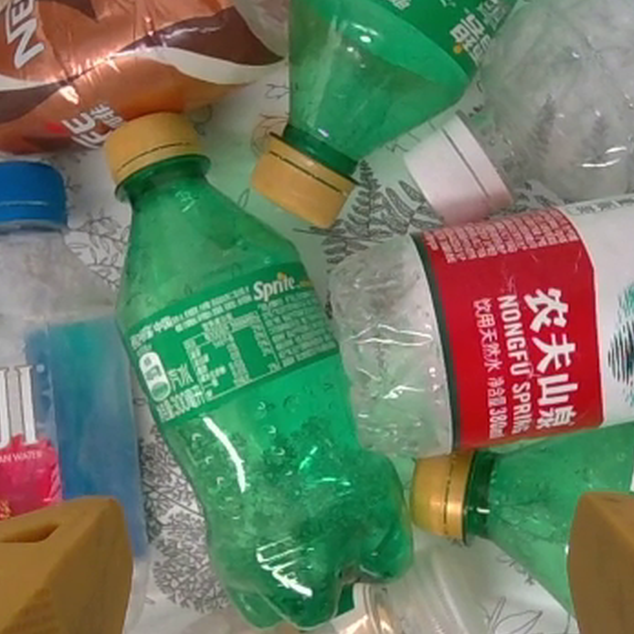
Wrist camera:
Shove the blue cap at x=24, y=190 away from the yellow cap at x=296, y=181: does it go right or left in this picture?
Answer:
Left.
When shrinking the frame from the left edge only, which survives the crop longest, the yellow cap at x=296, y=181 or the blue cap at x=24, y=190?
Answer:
The yellow cap.
